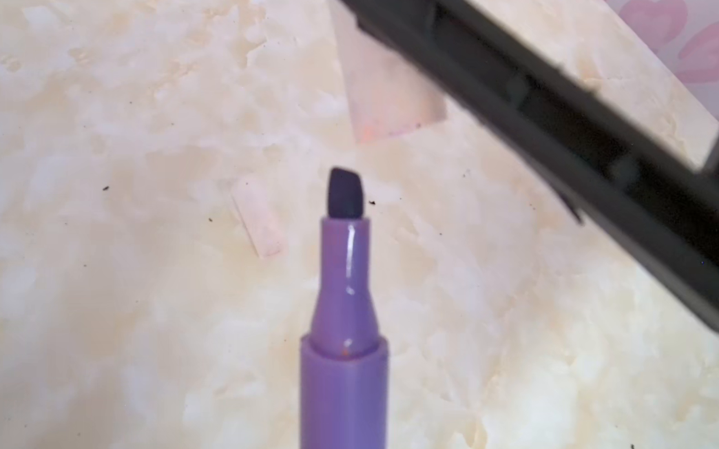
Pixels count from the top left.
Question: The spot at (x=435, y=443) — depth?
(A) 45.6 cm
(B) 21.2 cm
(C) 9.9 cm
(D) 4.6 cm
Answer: (B)

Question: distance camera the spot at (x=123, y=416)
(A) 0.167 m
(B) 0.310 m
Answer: (A)

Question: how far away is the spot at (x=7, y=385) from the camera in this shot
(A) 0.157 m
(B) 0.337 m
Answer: (A)

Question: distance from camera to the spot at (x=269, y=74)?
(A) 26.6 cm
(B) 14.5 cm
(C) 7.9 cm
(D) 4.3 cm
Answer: (A)

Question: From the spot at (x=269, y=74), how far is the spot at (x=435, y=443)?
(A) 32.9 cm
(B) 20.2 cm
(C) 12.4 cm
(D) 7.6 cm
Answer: (B)

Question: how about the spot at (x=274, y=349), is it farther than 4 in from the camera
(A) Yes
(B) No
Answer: (A)

